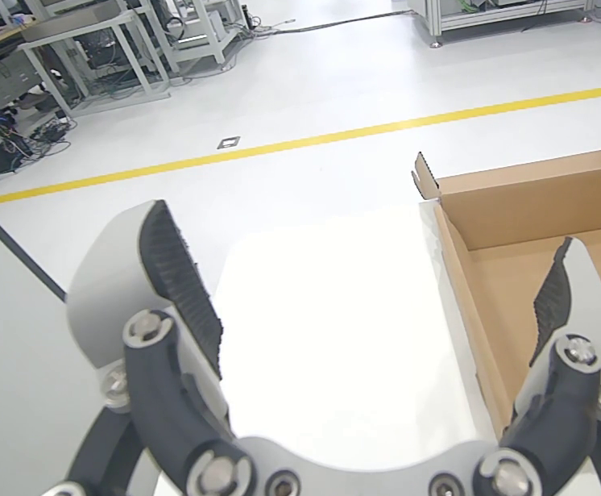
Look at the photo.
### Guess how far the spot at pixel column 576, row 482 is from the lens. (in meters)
0.213 m

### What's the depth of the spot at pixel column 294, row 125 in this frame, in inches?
90.6 in

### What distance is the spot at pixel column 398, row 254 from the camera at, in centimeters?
41.1 cm

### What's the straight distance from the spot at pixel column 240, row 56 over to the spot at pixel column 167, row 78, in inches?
26.7 in

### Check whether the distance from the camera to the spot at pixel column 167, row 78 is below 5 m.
yes

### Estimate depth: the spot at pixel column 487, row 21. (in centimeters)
246.2 cm

